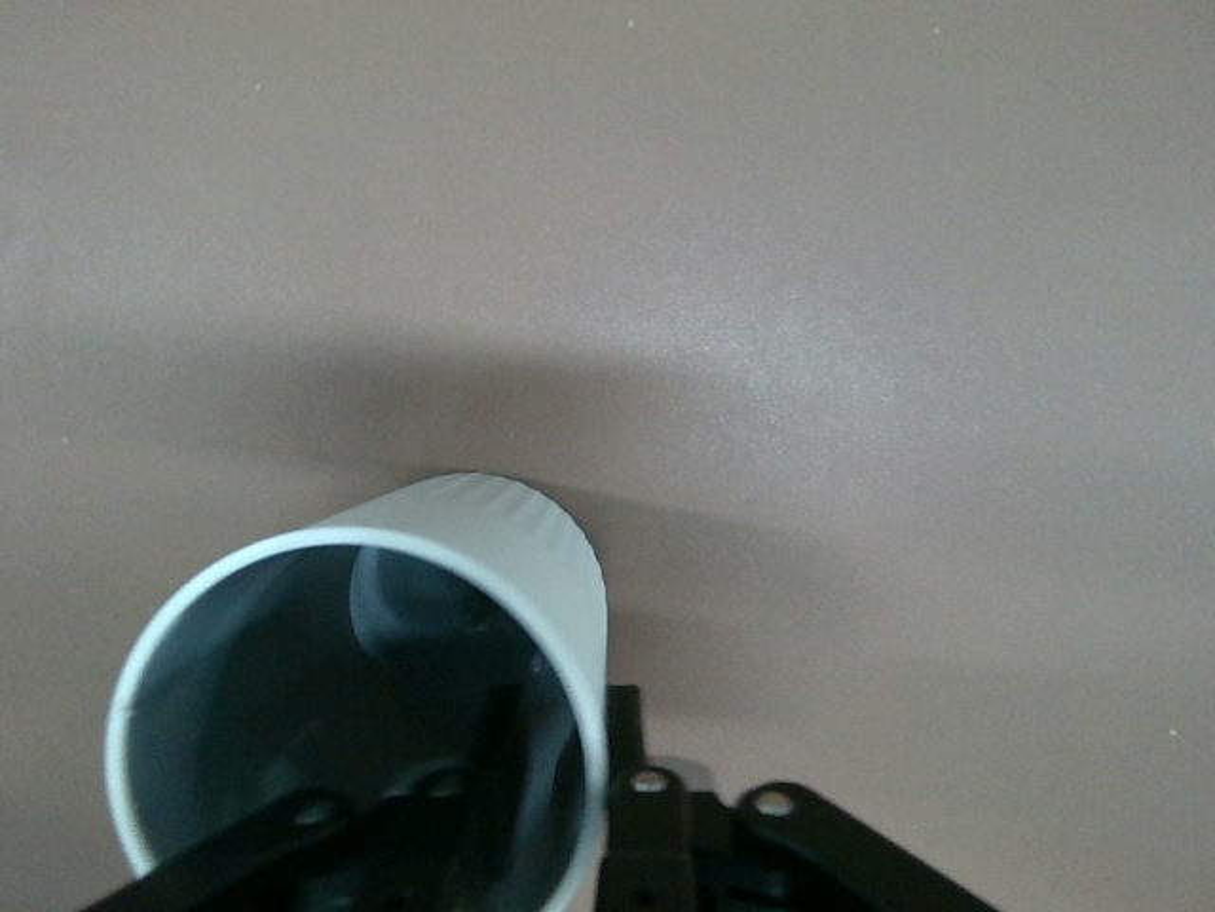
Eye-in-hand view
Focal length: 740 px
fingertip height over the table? approx. 5.1 cm
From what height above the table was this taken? approx. 20.8 cm
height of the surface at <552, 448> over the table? approx. 0.0 cm
